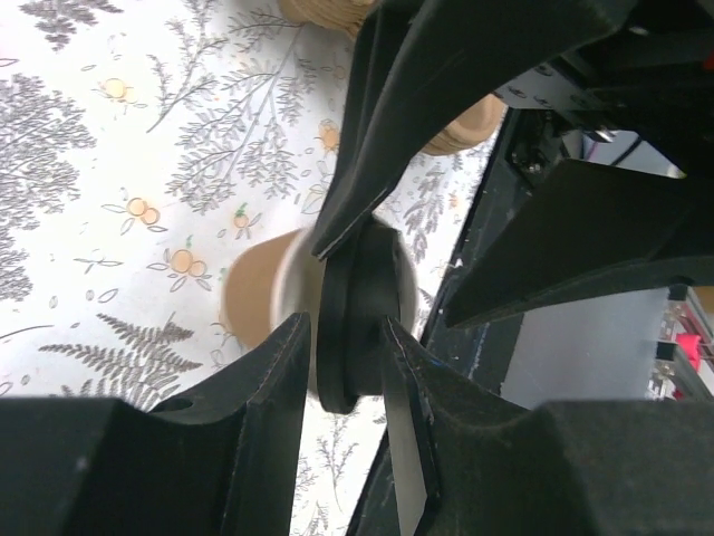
(1) Along the viewing direction, how far away is the spot at (470, 372)? In centimeters, please.
Solution: 40.2 centimeters.
(2) how far away is the spot at (169, 292) from the camera in this shot
In centimeters, please.
Solution: 24.0 centimeters.
(3) Checking: how far is the spot at (233, 105) from the spot at (216, 232)? In centimeters, please.
Solution: 7.7 centimeters.
(4) Is it the case that the spot at (119, 254) lies farther from the camera than the spot at (233, 105)? Reply YES or NO.
Solution: NO.
(5) From the camera, how far is the spot at (191, 249)? In centimeters, please.
Solution: 24.7 centimeters.
